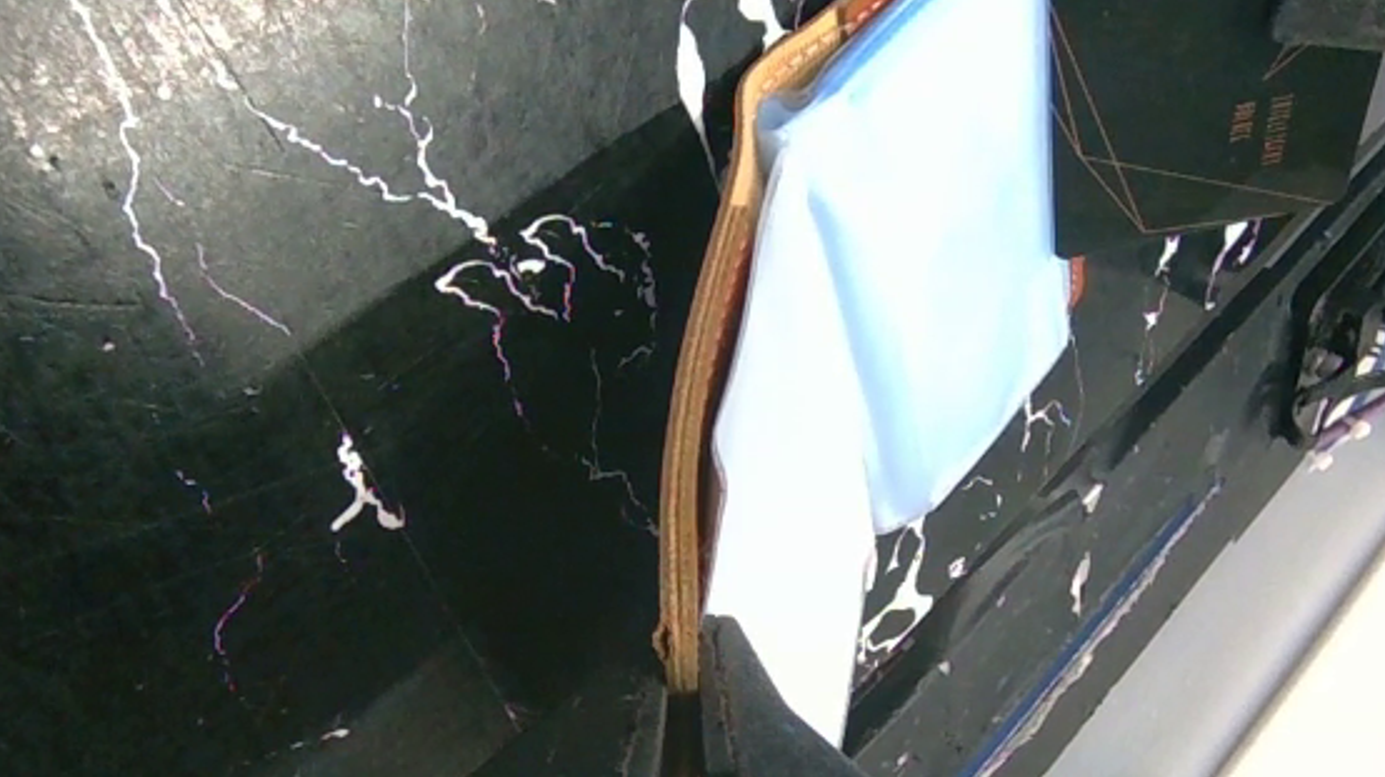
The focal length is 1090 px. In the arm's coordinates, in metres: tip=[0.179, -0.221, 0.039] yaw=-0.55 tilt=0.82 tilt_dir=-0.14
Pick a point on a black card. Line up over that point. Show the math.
Black card: pixel (1206, 116)
Spot straight below the gripper: (565, 553)
Error right in the image ≈ 0.120 m
Error up in the image ≈ 0.051 m
Image right, in the arm's axes = (cos(yaw), sin(yaw)) = (cos(-0.55), sin(-0.55)) = (0.853, -0.523)
Image up, in the arm's axes = (-sin(yaw), cos(yaw)) = (0.523, 0.853)
Move = error right × image right + error up × image up = 0.120 × (0.853, -0.523) + 0.051 × (0.523, 0.853) = (0.129, -0.019) m
Target = tip + move = (0.179, -0.221) + (0.129, -0.019) = (0.308, -0.240) m
Length of the move = √(0.129² + (-0.019)²) = 0.130 m
Lined up already (within 0.02 m)? 0.130 ≥ 0.02, so no
